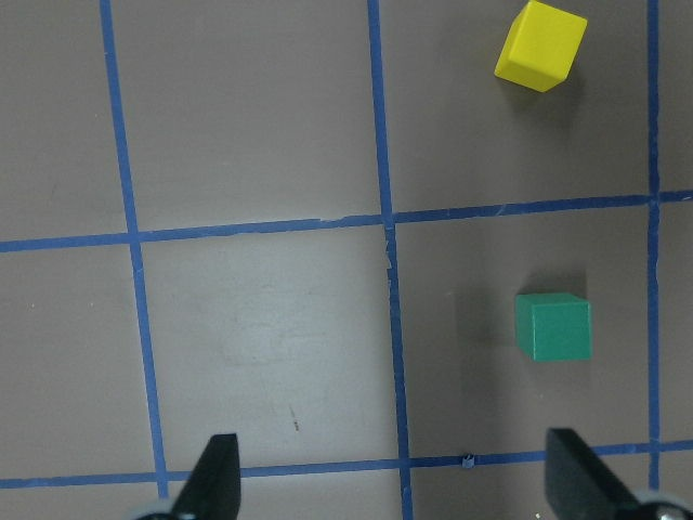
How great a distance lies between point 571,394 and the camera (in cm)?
48.9

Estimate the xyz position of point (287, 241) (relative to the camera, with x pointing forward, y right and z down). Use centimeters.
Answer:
(47.2, -6.3, -1.7)

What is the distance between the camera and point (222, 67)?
44.7cm

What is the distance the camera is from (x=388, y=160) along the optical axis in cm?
45.7

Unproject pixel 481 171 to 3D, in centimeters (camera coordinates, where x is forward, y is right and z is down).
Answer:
(45.7, 11.3, -7.9)

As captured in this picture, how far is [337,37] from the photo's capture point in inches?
17.32

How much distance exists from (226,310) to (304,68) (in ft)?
0.766

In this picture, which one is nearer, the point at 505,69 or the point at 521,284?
the point at 505,69

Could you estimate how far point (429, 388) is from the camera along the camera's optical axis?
492mm

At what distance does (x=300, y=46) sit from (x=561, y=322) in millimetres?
325

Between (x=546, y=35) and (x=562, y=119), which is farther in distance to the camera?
(x=562, y=119)

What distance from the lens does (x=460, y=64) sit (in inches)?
17.38

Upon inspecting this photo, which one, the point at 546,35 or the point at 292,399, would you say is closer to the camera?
the point at 546,35

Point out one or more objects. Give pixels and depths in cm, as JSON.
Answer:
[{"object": "green cube", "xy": [553, 325], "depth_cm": 42.3}]

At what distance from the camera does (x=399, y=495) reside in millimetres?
513

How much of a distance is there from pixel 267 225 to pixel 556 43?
0.286m

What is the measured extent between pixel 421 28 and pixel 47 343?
1.513 ft

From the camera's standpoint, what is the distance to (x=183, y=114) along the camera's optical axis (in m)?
0.455
